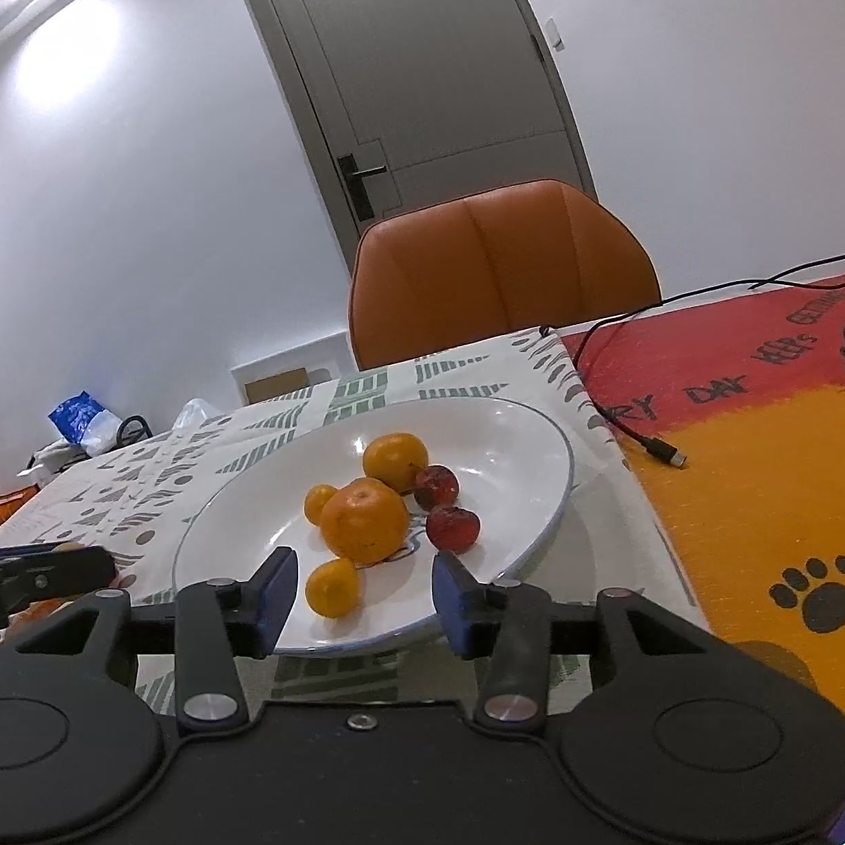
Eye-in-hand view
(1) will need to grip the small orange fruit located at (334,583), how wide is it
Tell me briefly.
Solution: My estimate is 0.025 meters.
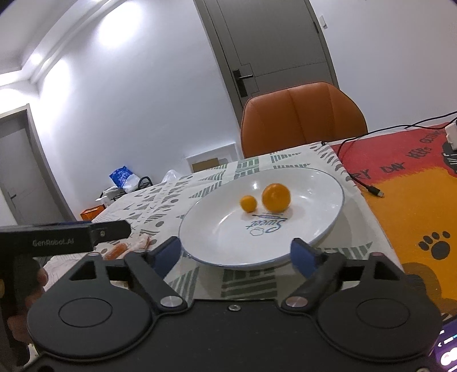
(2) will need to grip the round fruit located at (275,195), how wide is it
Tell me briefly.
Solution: My estimate is 0.039 meters.
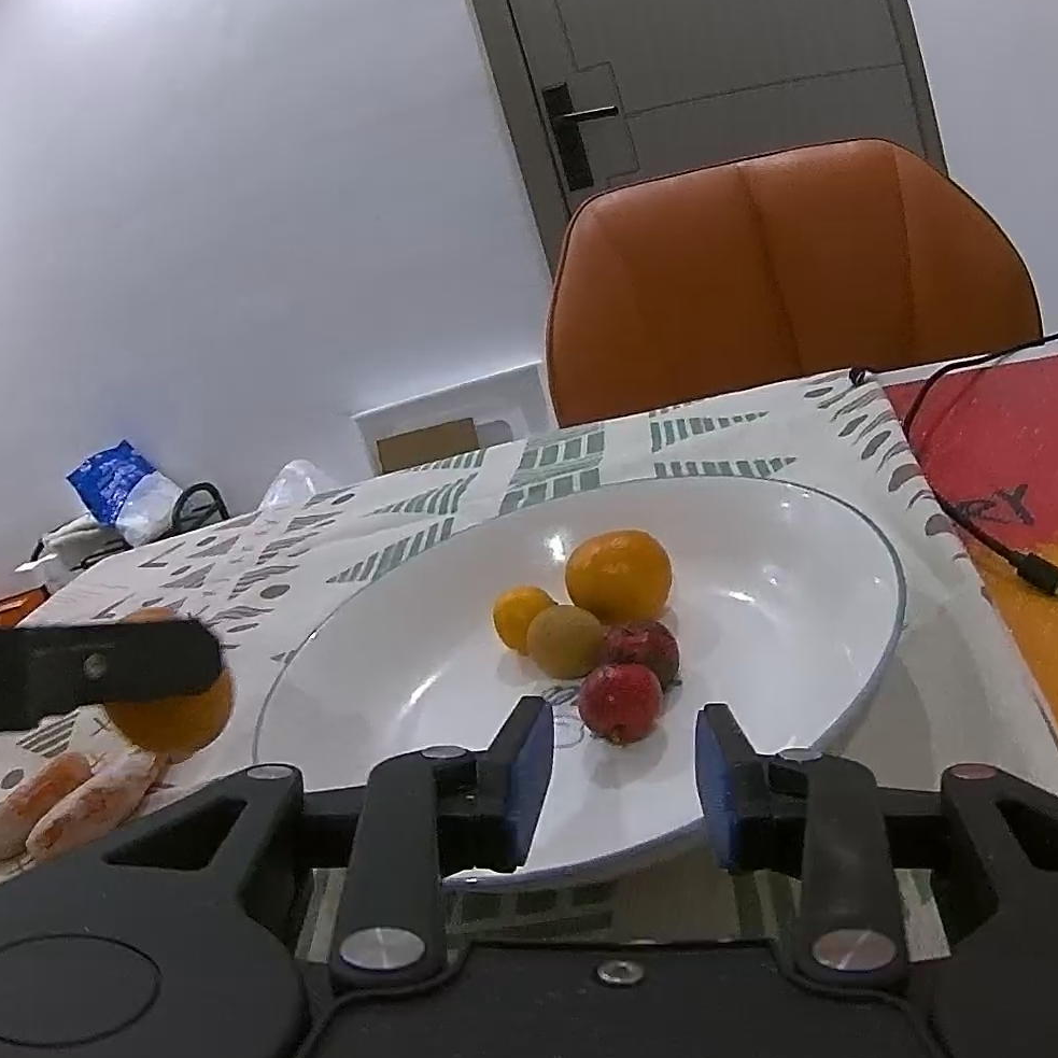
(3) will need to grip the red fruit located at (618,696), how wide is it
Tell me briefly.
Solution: My estimate is 0.024 meters.
